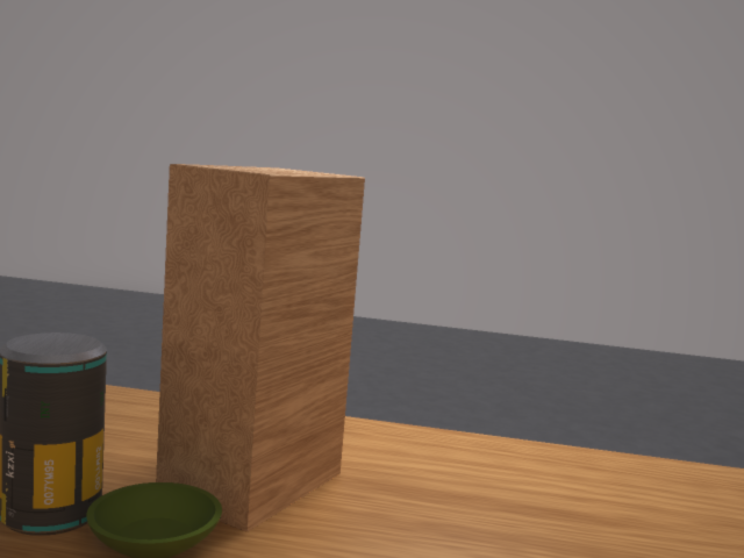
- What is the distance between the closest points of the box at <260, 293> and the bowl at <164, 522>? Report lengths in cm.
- 0.5 centimeters.
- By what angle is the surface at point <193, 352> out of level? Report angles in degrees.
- 90 deg.
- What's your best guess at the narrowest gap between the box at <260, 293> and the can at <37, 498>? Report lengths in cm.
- 3.9 centimeters.
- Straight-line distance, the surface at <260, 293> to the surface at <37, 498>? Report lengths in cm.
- 19.4 centimeters.
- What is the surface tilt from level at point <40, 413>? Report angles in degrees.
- 90 deg.
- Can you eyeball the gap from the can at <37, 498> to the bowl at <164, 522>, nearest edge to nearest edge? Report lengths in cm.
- 0.7 centimeters.
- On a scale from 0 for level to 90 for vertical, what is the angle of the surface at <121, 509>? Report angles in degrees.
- 49 deg.
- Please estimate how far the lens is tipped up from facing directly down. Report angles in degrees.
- 81 deg.
